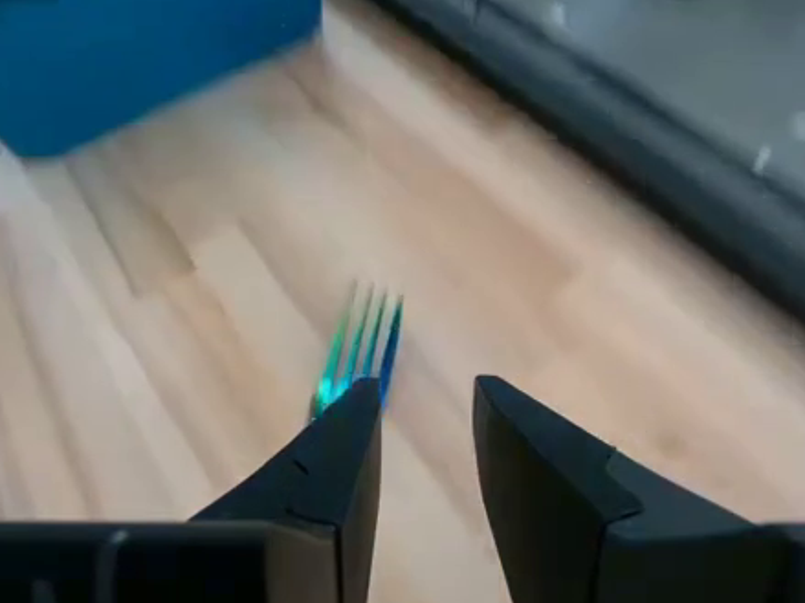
jaw tip to the fork at (371, 305) distance: 0.11 m
